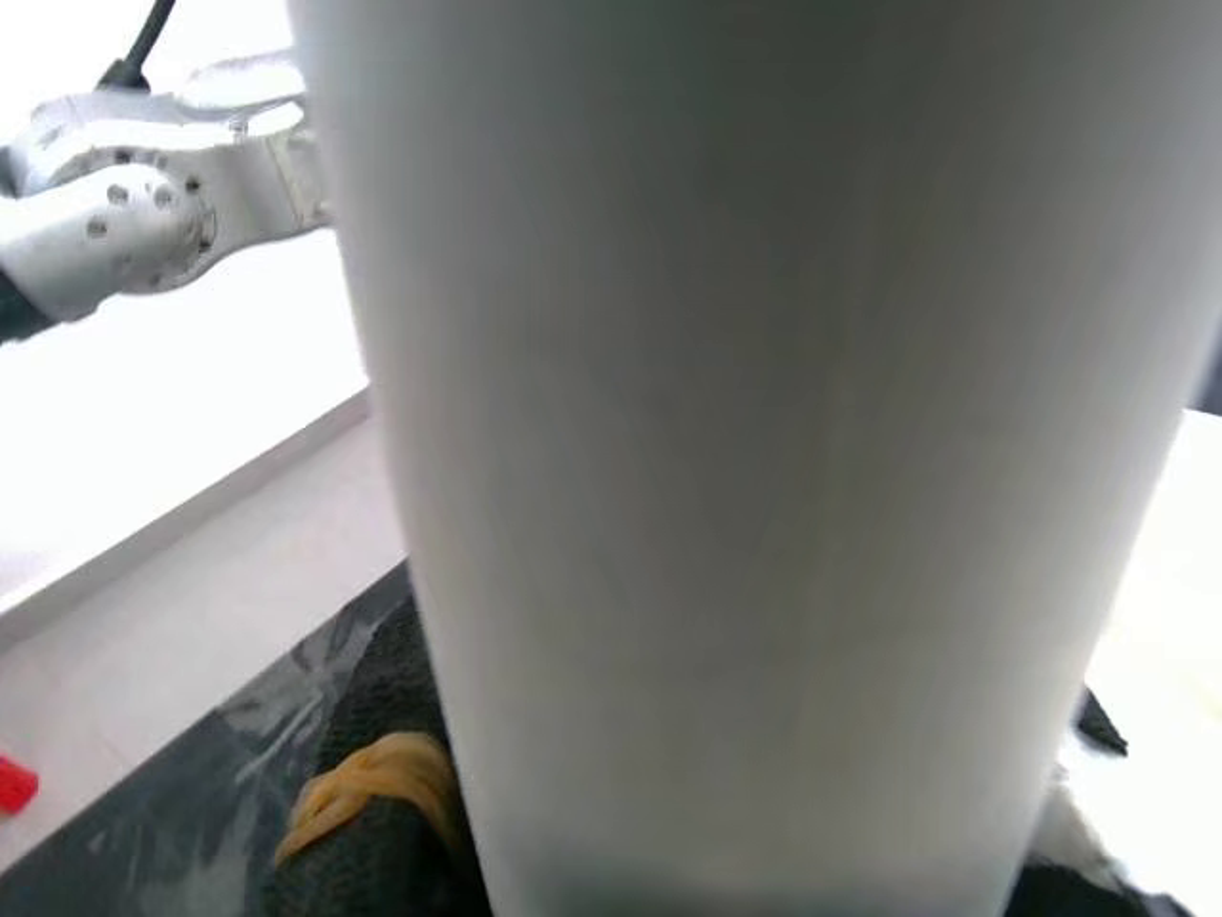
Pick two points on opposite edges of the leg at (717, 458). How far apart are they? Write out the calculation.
True span ~ 5.8 cm
Opposite edges: (388, 458), (1165, 458)
Apparent span = 1165 - 388 = 777 px
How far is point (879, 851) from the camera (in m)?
0.063
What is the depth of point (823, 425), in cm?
5.0
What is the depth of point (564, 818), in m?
0.066
